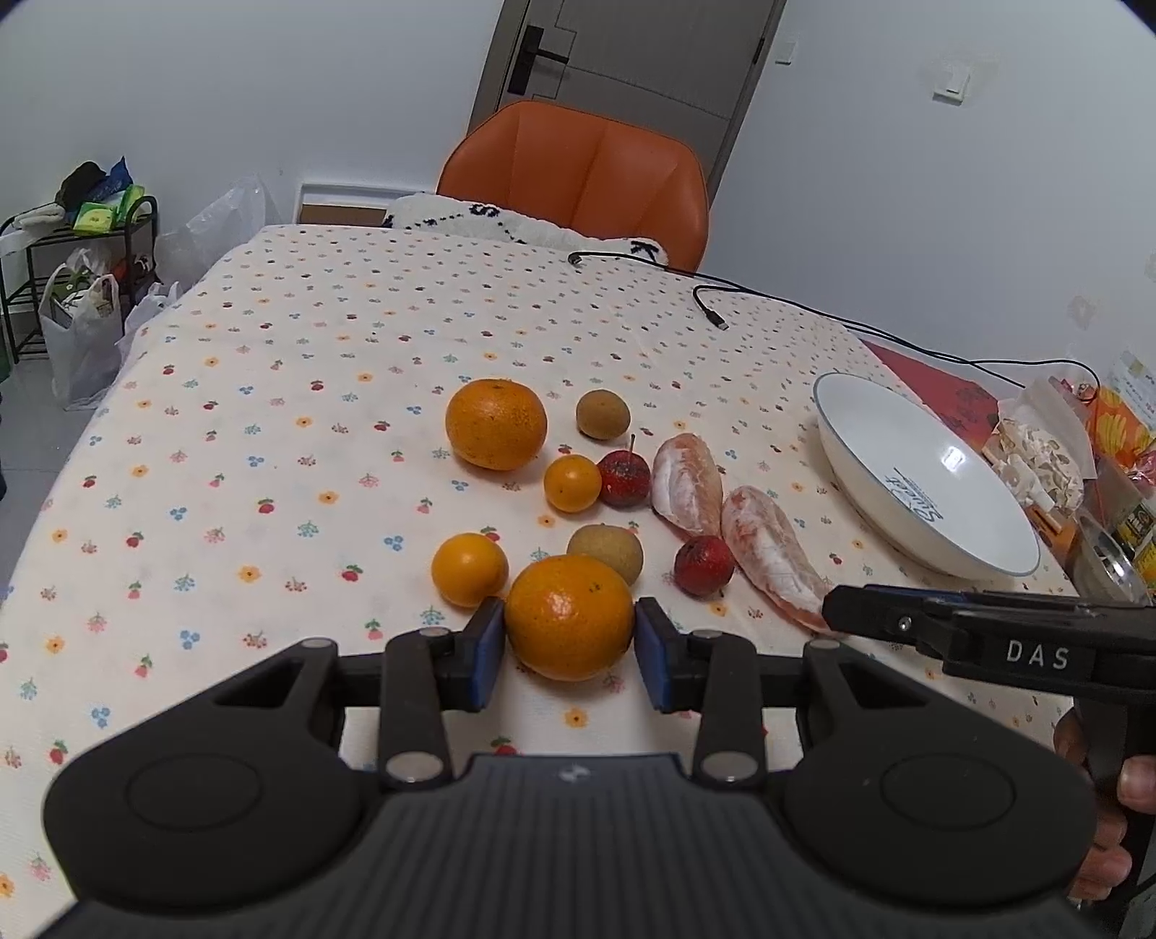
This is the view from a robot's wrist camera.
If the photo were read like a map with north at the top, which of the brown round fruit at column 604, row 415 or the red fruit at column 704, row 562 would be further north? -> the brown round fruit
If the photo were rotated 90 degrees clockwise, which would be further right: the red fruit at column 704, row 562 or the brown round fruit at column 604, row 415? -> the brown round fruit
